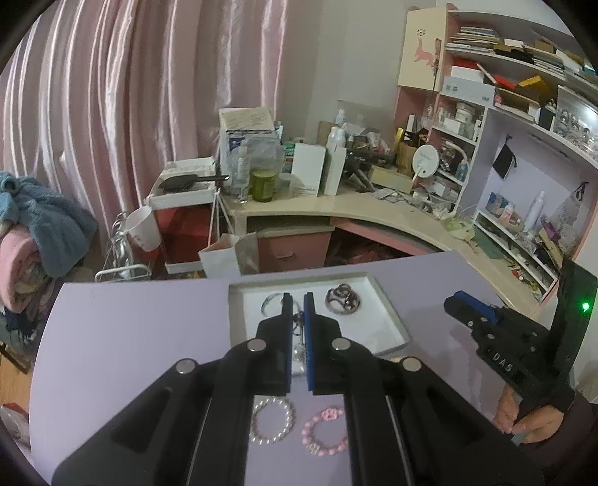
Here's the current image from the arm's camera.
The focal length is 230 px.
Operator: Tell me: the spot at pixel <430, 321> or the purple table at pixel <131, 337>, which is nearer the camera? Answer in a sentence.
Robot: In the depth comparison of the spot at pixel <430, 321> and the purple table at pixel <131, 337>, the closer one is the purple table at pixel <131, 337>.
